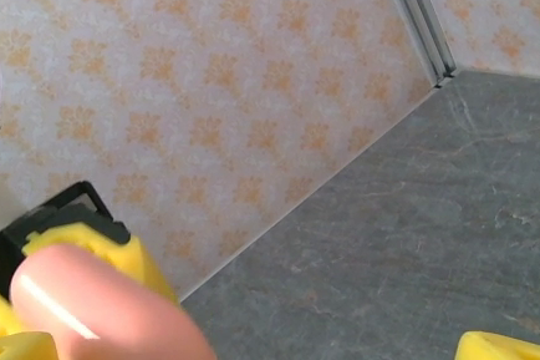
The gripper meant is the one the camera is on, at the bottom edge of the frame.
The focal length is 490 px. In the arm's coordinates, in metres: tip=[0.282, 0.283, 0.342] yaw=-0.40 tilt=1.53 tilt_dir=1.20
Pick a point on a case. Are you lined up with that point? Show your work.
Case: pixel (120, 355)
Going straight down, the gripper lands: below the image
Gap right in the image: about -0.022 m
Gap up in the image: about -0.001 m
Image right, in the arm's axes = (cos(yaw), sin(yaw)) = (cos(-0.40), sin(-0.40)) = (0.921, -0.389)
Image up, in the arm's axes = (-sin(yaw), cos(yaw)) = (0.389, 0.921)
Move = gap right * image right + gap up * image up = -0.022 * (0.921, -0.389) + (-0.001) * (0.389, 0.921) = (-0.021, 0.008) m
Goal = tip + move = (0.282, 0.283) + (-0.021, 0.008) = (0.261, 0.291) m
Distance to move = sqrt((-0.021)^2 + 0.008^2) = 0.022 m
Lined up (within 0.02 m)? 0.022 >= 0.02, so no
